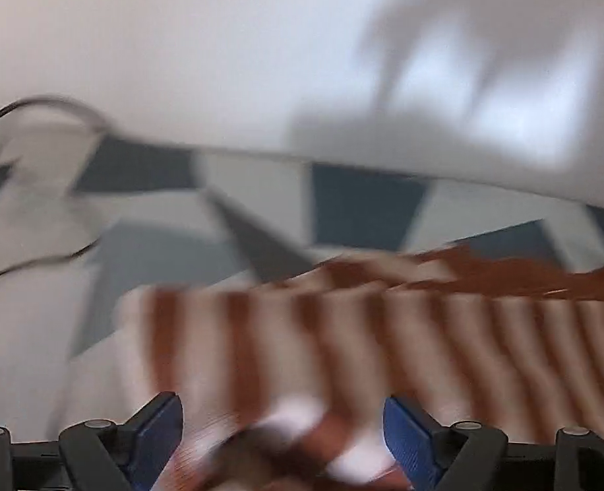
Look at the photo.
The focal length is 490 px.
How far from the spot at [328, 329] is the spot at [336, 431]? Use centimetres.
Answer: 5.4 centimetres
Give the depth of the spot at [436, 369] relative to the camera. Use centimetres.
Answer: 21.1 centimetres
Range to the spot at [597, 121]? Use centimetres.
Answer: 37.8 centimetres
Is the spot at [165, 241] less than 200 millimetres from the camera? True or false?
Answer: False
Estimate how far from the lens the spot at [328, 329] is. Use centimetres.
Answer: 22.5 centimetres
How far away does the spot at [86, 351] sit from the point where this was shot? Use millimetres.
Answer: 237 millimetres
